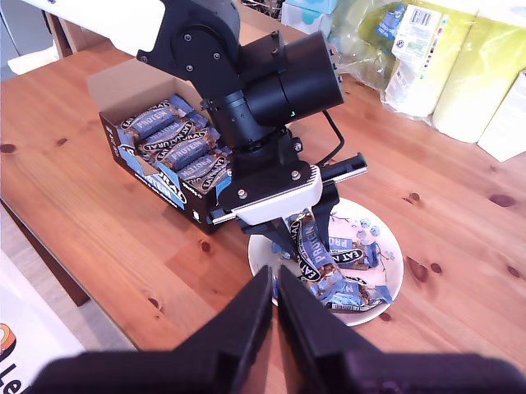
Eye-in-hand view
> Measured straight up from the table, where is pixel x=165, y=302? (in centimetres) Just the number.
0.0
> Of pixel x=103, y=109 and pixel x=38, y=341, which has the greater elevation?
pixel x=103, y=109
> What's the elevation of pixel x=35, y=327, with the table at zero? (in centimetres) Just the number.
1.8
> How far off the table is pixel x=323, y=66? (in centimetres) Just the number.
28.6
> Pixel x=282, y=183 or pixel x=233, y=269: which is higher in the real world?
pixel x=282, y=183
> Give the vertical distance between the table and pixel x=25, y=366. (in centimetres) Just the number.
1.9
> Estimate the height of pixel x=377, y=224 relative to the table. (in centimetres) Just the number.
3.3
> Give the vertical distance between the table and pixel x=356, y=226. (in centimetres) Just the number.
1.7
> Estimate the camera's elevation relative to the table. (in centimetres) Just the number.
42.8
